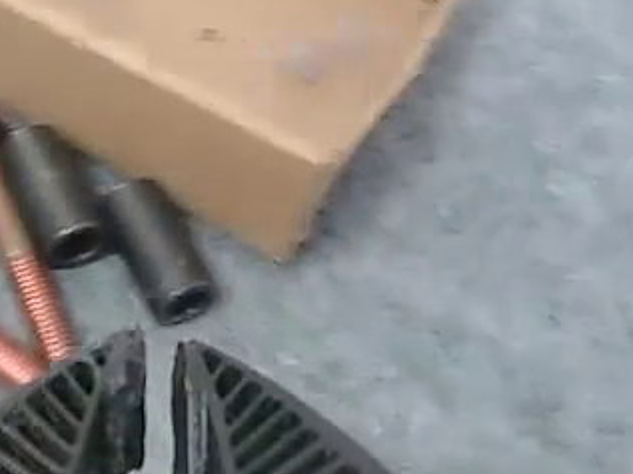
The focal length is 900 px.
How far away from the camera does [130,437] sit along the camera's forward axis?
11.1cm

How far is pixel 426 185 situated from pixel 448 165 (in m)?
0.013

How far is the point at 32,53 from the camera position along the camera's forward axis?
0.228 m

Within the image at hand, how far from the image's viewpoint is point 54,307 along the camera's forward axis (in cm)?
21.1

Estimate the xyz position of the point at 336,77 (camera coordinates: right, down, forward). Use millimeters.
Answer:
(7, -54, 301)

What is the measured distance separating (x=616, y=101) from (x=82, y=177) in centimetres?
20.3

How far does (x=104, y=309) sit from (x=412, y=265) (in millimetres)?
89

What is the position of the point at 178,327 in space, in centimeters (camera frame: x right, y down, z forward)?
(-3.4, 2.2, 22.4)

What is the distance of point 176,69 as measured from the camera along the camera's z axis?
27.9 cm

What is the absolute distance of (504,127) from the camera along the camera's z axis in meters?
0.310

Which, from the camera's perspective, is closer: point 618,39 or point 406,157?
point 406,157

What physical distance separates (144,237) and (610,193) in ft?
0.529

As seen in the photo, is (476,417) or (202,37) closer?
(476,417)

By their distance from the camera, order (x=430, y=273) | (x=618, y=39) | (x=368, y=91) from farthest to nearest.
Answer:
(x=618, y=39), (x=368, y=91), (x=430, y=273)

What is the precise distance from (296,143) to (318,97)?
7.9 centimetres

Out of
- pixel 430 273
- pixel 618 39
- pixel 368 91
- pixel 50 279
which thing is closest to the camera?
pixel 50 279

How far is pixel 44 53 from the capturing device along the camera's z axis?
0.227 meters

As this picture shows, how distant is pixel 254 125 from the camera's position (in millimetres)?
216

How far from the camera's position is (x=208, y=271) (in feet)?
0.769

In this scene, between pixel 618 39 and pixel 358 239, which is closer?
pixel 358 239

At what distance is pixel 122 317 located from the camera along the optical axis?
0.220 meters

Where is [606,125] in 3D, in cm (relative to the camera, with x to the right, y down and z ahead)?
(10.2, -4.0, 32.7)
